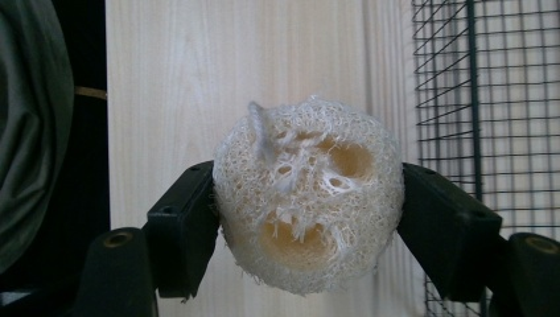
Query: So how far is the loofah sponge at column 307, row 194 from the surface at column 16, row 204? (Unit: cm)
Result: Roughly 35 cm.
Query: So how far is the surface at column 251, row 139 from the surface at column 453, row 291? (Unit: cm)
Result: Roughly 6 cm.
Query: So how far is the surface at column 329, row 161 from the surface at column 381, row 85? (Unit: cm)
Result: Roughly 17 cm.
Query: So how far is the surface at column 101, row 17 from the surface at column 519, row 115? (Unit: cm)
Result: Roughly 43 cm.
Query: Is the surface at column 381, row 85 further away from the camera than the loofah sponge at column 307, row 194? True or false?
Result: True.
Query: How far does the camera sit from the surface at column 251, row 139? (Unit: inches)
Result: Roughly 3 in.
